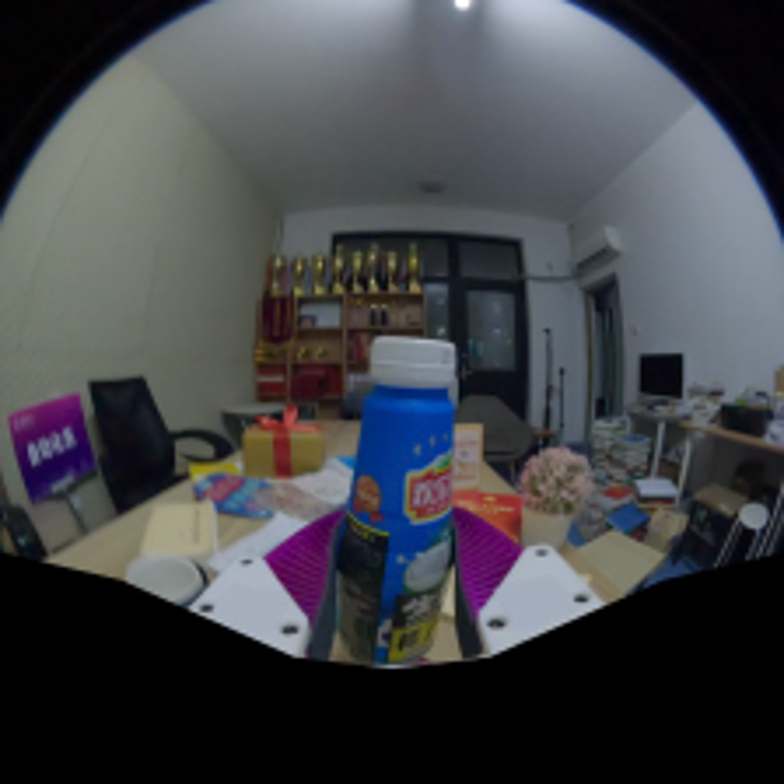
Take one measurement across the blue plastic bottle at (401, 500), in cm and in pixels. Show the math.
Physical size ≈ 3.5 cm
Edges: (353, 499), (451, 502)
Size in pixels = √((451 - 353)² + (502 - 499)²) = 98 px
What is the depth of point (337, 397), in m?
3.125
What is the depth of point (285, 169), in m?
2.289
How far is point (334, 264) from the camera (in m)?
3.159
